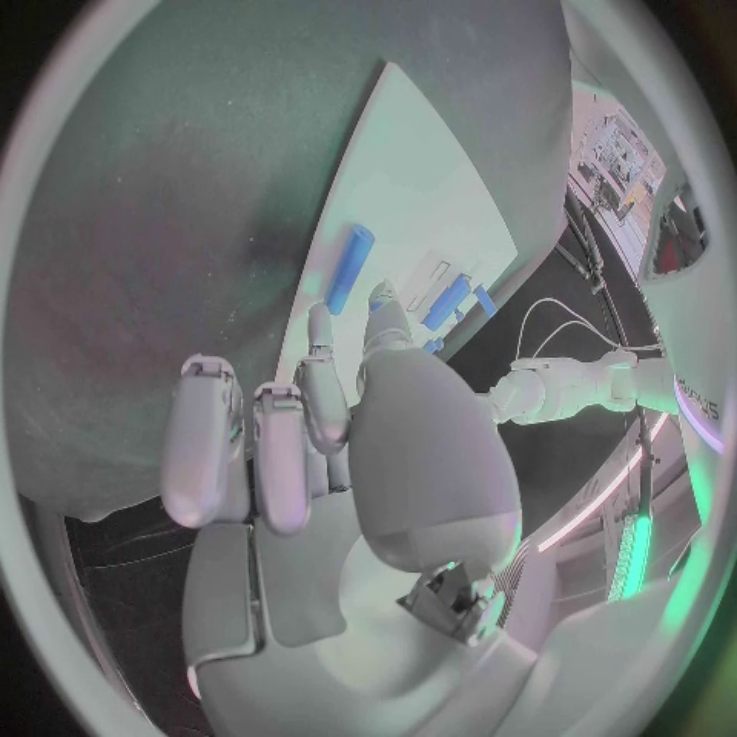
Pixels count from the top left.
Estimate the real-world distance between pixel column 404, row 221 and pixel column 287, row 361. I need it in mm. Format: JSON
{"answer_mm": 133}
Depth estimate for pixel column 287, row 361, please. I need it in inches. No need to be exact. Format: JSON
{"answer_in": 7}
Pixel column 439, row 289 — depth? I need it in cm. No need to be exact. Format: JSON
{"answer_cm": 20}
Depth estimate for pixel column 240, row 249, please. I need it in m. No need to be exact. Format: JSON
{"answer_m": 0.09}
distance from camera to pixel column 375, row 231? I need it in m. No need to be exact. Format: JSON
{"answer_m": 0.12}
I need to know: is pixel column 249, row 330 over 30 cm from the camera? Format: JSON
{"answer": false}
